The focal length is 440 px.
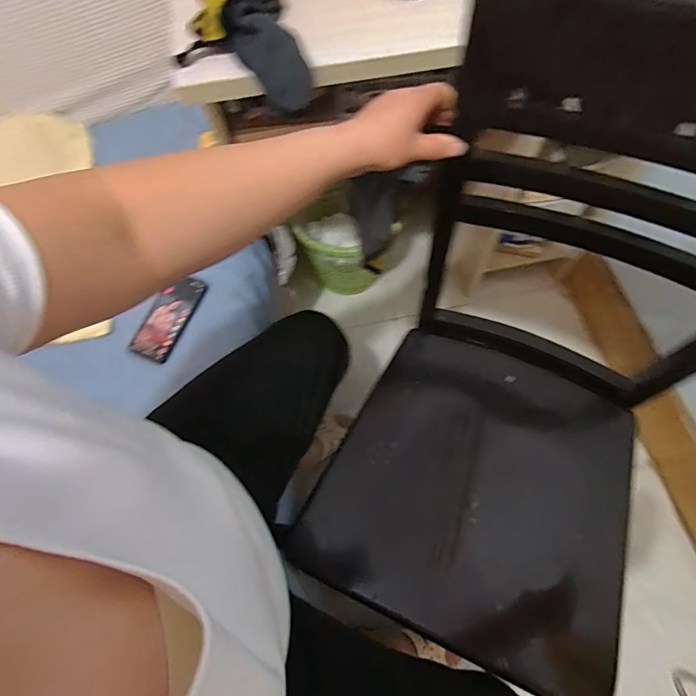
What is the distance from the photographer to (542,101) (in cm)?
39.9

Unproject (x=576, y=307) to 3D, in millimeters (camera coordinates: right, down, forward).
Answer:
(618, -110, 1184)

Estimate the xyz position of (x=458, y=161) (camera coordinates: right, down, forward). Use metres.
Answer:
(0.113, -0.190, 0.445)

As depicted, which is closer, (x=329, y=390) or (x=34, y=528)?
(x=34, y=528)

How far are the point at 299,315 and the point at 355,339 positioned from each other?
51.9 cm

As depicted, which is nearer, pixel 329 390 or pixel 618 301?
pixel 329 390

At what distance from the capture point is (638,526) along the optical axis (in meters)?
1.007

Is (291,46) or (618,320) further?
(618,320)

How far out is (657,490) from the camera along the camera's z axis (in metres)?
1.004

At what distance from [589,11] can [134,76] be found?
741mm

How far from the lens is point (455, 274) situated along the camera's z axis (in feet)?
3.706

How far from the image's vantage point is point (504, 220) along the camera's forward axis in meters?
0.496

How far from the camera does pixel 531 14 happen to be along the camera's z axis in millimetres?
354

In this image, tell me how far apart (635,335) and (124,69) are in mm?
1216

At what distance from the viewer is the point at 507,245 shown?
1053mm

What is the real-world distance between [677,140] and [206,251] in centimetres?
41.4

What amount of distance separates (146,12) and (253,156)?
0.557 m

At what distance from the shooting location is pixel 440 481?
22.90 inches

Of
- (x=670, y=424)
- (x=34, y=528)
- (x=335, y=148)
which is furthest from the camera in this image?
(x=670, y=424)

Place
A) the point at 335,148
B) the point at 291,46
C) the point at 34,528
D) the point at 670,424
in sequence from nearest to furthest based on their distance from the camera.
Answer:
1. the point at 34,528
2. the point at 335,148
3. the point at 291,46
4. the point at 670,424

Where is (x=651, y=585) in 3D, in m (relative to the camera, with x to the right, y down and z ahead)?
(0.653, 0.512, 0.940)

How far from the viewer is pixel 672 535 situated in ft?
3.144

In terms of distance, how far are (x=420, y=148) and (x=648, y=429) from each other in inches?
37.70
